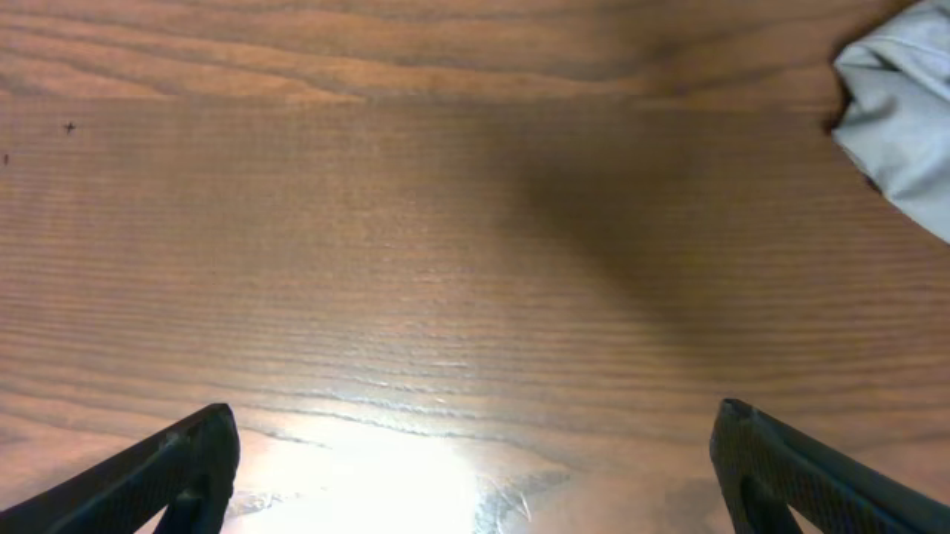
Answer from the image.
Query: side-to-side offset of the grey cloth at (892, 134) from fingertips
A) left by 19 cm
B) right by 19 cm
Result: B)
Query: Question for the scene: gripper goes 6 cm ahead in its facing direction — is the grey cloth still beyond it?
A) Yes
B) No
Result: A)
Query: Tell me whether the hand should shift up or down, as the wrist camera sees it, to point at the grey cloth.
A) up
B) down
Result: A)
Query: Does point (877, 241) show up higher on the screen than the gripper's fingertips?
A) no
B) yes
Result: B)
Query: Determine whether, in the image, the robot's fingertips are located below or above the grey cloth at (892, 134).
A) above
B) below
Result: B)
